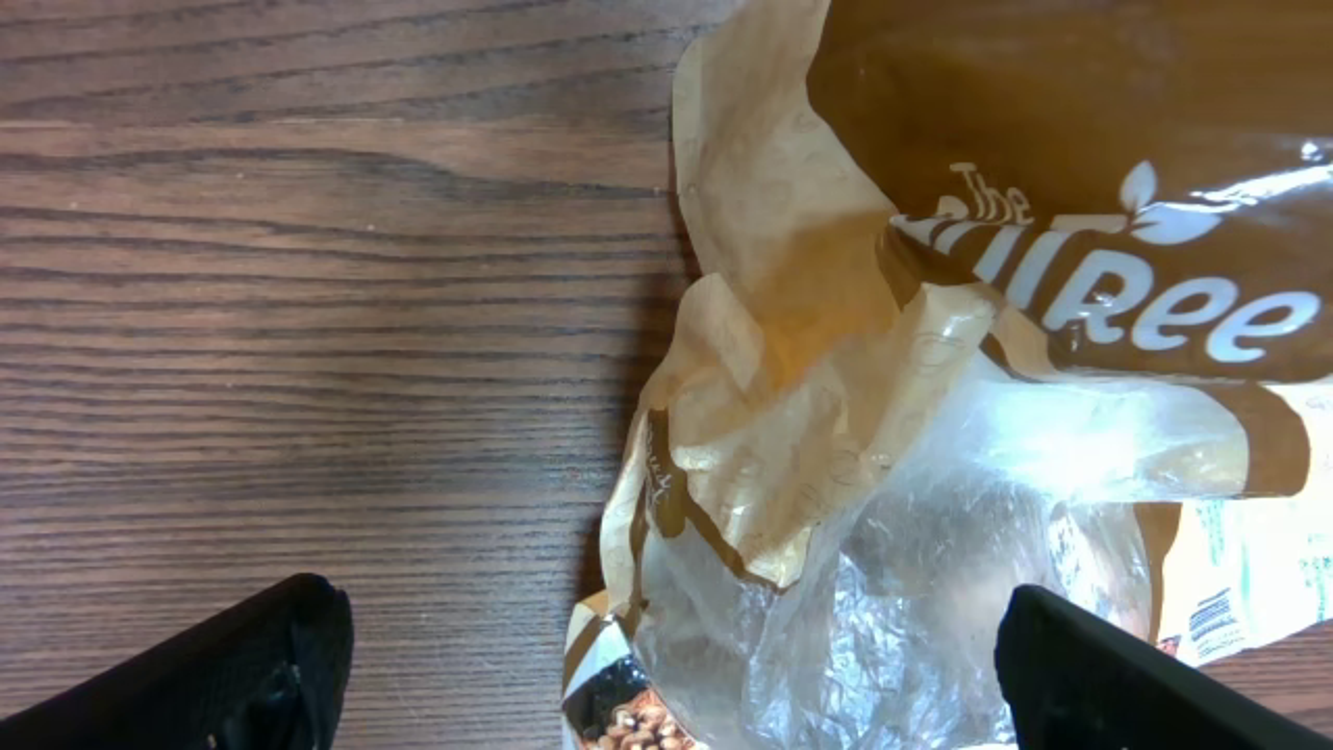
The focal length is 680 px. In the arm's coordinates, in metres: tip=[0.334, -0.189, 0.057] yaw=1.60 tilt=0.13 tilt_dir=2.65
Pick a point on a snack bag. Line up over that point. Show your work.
Snack bag: at (875, 376)
Spot straight below the gripper: (655, 538)
Gap right in the image ≈ 0.027 m
Gap up in the image ≈ 0.035 m
Image right, in the arm's axes = (cos(yaw), sin(yaw)) = (cos(1.60), sin(1.60)) = (-0.029, 1.000)
Image up, in the arm's axes = (-sin(yaw), cos(yaw)) = (-1.000, -0.029)
Move = gap right * image right + gap up * image up = 0.027 * (-0.029, 1.000) + 0.035 * (-1.000, -0.029) = (-0.036, 0.026) m
Goal = tip + move = (0.334, -0.189) + (-0.036, 0.026) = (0.298, -0.163) m
Length of the move = sqrt((-0.036)^2 + 0.026^2) = 0.044 m
Lined up before the move (within 0.02 m)? 0.044 >= 0.02, so no
